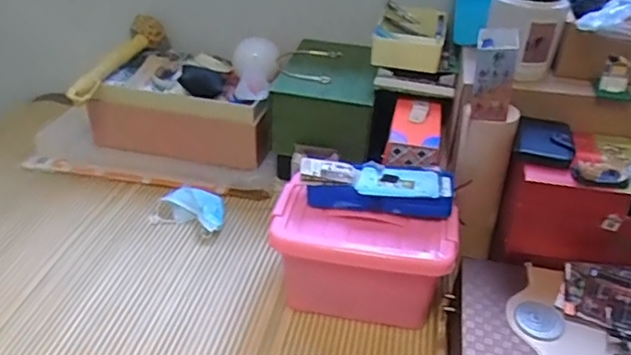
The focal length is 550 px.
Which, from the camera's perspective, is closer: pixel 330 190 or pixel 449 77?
pixel 330 190

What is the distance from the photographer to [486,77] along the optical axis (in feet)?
2.35

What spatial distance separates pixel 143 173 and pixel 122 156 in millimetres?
55

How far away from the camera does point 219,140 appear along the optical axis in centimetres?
105.1

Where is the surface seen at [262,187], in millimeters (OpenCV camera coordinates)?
(-106, 19, 1085)

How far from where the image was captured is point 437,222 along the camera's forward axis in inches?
30.36

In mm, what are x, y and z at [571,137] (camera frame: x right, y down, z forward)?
(353, -56, 755)

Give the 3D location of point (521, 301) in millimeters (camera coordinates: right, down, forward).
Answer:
(265, 159, 703)

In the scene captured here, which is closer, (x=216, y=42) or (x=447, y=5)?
(x=447, y=5)

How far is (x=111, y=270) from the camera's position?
0.88m

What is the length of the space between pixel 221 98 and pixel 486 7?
0.50m

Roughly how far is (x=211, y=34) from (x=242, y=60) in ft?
1.52

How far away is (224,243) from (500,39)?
53.8 centimetres

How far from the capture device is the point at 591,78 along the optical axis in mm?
832

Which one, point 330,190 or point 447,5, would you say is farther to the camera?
point 447,5

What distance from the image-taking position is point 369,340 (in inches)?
30.58

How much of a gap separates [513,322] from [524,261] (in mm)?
133

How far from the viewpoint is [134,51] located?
44.28 inches

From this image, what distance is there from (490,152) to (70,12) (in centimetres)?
125.2

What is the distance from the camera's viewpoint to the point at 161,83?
1081 mm

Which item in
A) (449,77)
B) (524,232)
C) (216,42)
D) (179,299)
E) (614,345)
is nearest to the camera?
(614,345)

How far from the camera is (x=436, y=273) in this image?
2.328 ft

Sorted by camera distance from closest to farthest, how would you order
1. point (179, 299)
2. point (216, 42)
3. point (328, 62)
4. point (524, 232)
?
point (524, 232)
point (179, 299)
point (328, 62)
point (216, 42)
